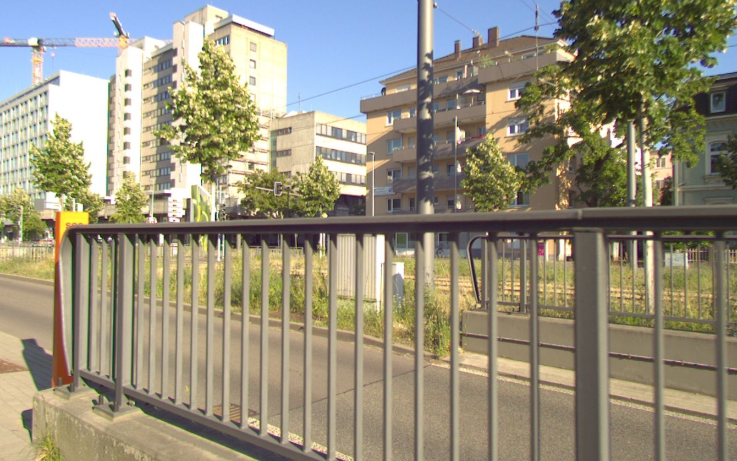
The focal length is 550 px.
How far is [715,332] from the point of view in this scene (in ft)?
23.9

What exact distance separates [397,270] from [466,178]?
3790 cm

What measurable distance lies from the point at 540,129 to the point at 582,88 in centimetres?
3253

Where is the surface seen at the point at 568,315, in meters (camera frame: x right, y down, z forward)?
(2.70, 1.12, 7.56)

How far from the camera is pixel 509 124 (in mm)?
43628

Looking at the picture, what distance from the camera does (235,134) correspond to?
13.3 meters

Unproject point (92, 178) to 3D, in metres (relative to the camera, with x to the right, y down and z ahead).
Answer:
(-10.96, -2.03, 21.32)

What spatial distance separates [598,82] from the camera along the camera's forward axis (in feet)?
26.7

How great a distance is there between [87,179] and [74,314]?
41.9ft

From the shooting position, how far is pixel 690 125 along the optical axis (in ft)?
111

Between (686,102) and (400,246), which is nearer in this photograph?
(686,102)

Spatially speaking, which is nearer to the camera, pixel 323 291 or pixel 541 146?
pixel 323 291

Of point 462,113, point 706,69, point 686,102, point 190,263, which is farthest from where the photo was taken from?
point 462,113

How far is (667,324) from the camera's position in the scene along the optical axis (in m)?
7.35

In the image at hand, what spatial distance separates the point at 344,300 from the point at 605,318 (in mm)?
4176

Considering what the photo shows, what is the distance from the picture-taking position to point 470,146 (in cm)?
4561

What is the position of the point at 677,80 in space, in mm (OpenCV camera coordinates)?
(4417, -2080, 8004)

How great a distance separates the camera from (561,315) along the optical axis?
7.64 metres

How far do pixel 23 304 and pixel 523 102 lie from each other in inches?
1267

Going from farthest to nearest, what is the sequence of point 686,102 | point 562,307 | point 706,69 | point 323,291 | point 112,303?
point 686,102
point 112,303
point 323,291
point 706,69
point 562,307

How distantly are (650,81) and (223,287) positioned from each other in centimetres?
827

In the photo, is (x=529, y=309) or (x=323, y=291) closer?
(x=529, y=309)

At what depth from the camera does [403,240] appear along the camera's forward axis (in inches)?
2059
